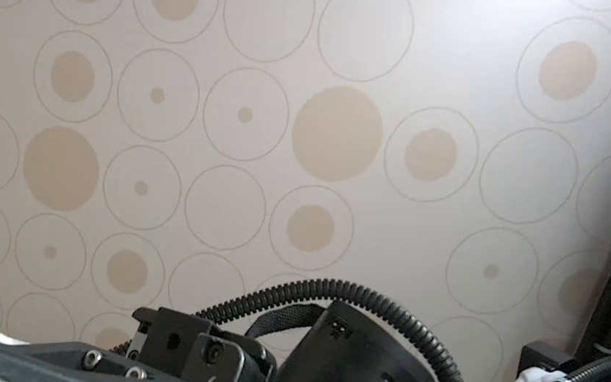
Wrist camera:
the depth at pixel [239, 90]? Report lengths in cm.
61.7 cm
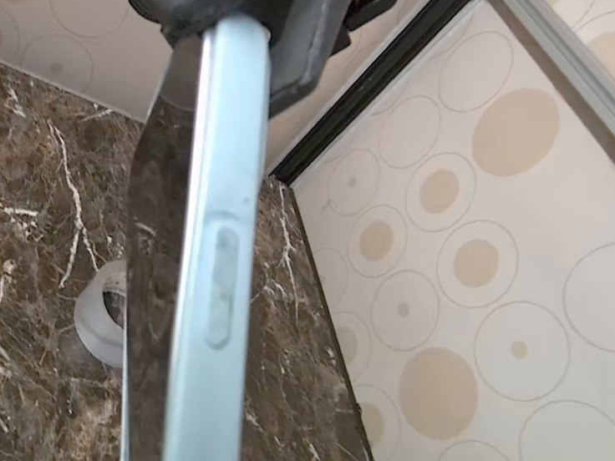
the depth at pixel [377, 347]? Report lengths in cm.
83.0 cm
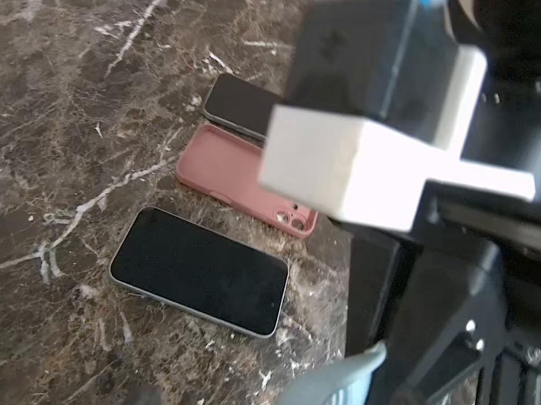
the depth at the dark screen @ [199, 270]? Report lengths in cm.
33.8 cm
